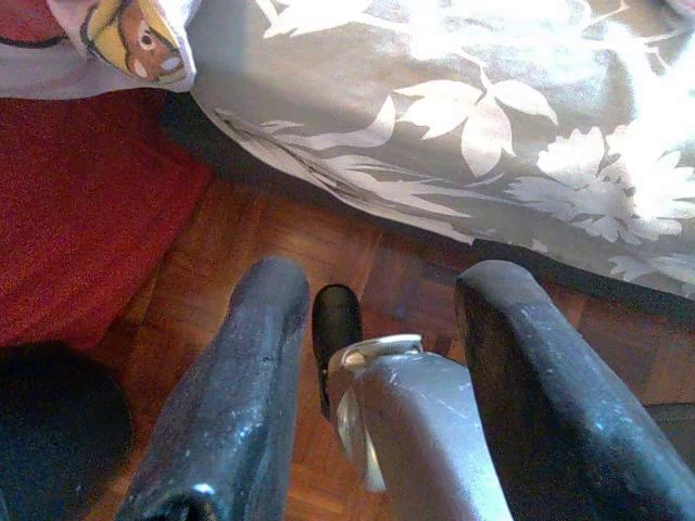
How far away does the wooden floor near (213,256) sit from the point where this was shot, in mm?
659 millimetres
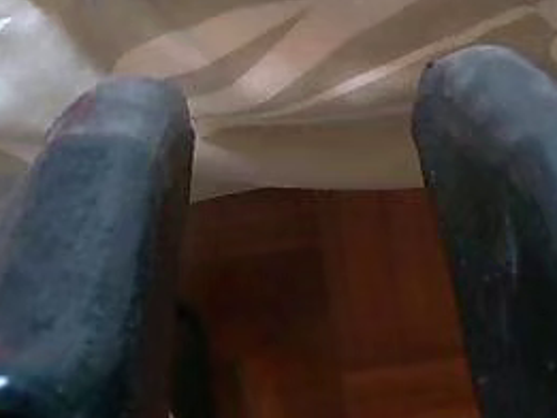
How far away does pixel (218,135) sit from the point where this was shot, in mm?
262 millimetres
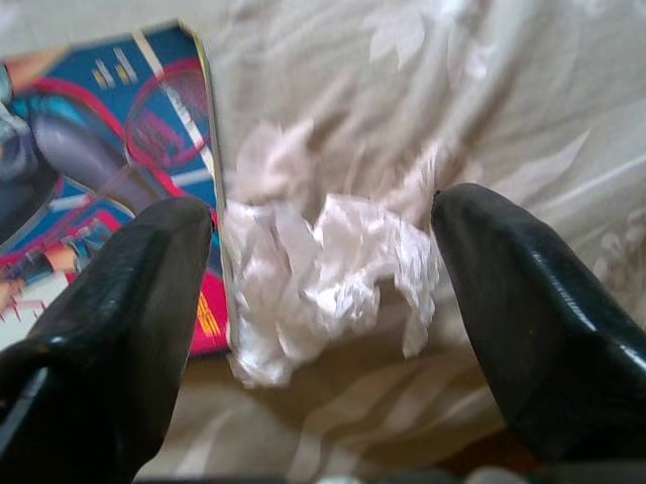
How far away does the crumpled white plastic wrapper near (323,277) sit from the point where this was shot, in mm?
162 millimetres
